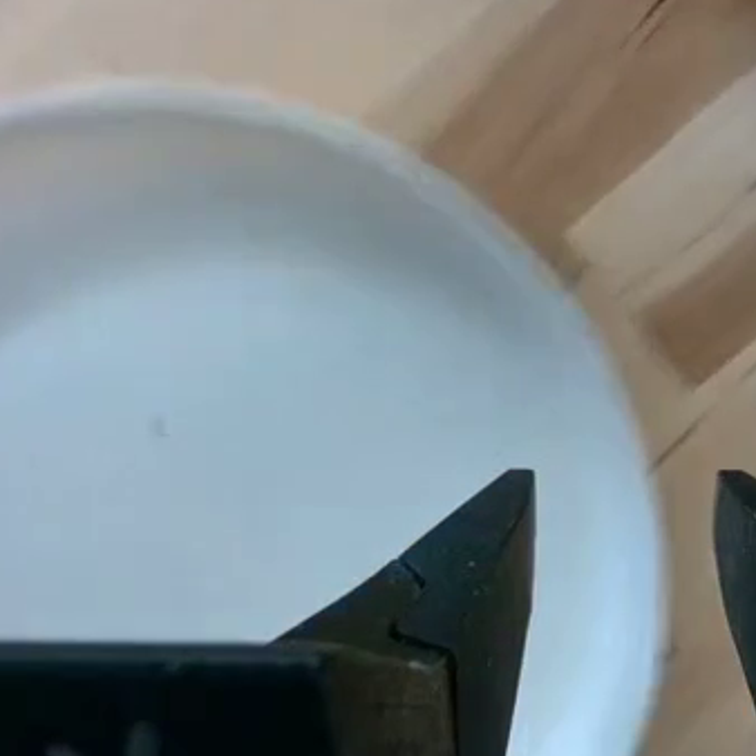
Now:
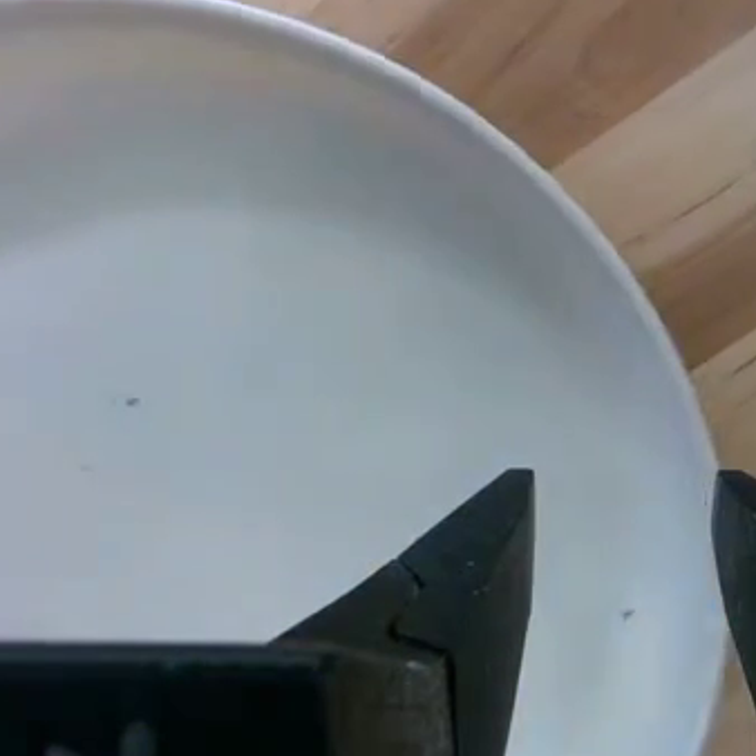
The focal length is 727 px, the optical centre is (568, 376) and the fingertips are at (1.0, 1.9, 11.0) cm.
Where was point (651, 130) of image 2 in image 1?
[653, 182]
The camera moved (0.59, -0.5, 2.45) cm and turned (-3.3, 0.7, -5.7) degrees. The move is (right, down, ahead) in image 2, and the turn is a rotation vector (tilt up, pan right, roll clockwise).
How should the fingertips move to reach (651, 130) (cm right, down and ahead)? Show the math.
Match in image 1: (653, 182)
Lens distortion: small, but there's too little parallax to triangulate reliably
Depth ≈ 13.4 cm
Right of the camera = (x − centre x) × depth ÷ focal length = (651 − 568) × 13.4 ÷ 727 = 1.5 cm
Down from the camera = (y − centre y) × depth ÷ focal length = (130 − 376) × 13.4 ÷ 727 = -4.5 cm
From the fingertips = (right, down, depth) − fingertips = (1.5, -4.5, 13.4) − (1.0, 1.9, 11.0) = (0.5, -6.4, 2.4) cm
If I closed now, would that point be between the fingertips? no
